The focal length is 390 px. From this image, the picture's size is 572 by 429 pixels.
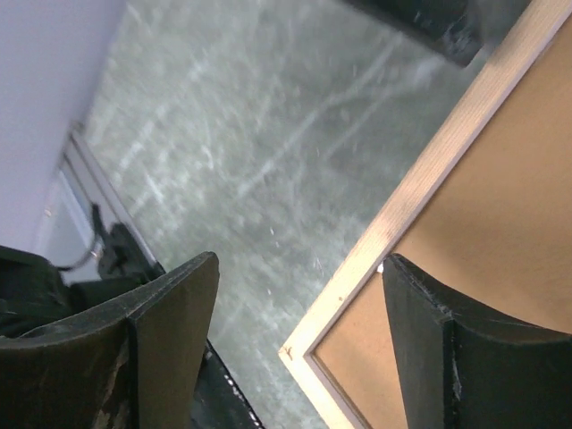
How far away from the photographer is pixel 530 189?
16.6cm

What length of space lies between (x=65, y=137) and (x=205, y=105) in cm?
30.5

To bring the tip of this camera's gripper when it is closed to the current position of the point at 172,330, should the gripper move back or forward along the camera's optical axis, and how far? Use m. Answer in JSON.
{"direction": "back", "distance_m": 0.044}

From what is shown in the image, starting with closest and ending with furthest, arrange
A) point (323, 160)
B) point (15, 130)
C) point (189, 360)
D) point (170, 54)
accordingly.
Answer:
1. point (189, 360)
2. point (323, 160)
3. point (170, 54)
4. point (15, 130)

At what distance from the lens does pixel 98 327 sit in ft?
0.259

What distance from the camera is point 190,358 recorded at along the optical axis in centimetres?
12.2

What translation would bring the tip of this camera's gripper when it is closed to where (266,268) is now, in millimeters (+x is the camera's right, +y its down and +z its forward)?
(-19, 22, 142)

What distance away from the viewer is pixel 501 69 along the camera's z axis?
0.169 metres

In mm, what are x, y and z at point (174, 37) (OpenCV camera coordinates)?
(-109, -175, 391)

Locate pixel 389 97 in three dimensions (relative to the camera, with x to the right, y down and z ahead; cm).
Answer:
(6.2, -7.0, 22.9)

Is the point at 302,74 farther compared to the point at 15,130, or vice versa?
the point at 15,130

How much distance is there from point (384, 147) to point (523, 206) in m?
0.087

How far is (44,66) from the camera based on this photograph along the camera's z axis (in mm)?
483

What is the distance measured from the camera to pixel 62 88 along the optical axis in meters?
0.511

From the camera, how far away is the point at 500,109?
0.578 ft

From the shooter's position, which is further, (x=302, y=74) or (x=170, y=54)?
(x=170, y=54)

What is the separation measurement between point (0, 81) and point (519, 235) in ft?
1.815

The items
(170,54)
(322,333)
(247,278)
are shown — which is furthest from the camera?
(170,54)

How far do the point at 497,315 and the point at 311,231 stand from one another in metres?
0.185

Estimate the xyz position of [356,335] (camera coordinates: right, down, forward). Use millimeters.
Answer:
(42, 71, 225)

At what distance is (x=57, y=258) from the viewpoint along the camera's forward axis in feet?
1.818

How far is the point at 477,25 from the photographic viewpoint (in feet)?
0.493

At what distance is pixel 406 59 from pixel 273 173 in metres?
0.121

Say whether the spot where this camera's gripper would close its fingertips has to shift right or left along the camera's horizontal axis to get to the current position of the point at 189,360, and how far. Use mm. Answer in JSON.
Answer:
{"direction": "left", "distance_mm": 35}

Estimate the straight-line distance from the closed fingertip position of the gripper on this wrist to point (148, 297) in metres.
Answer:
0.063

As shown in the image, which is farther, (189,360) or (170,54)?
(170,54)

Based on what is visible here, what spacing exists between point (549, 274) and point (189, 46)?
1.143 feet
